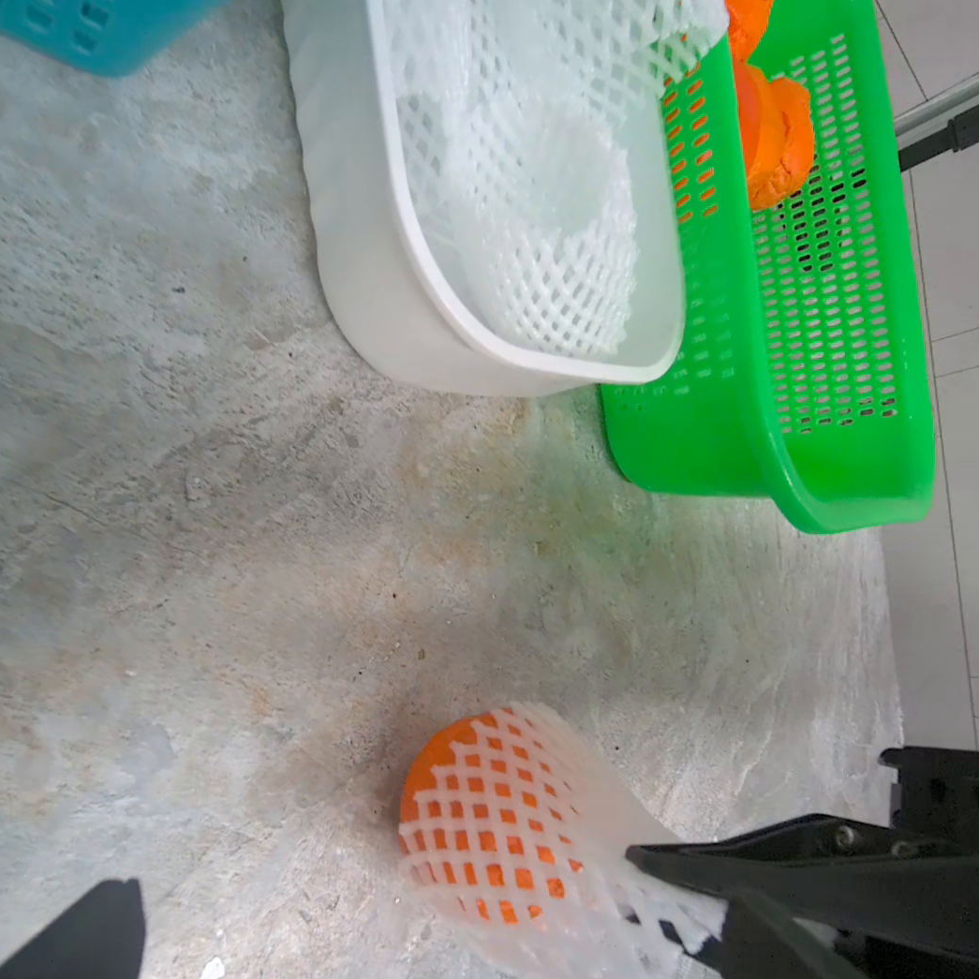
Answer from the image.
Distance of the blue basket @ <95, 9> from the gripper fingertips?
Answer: Something like 0.201 m.
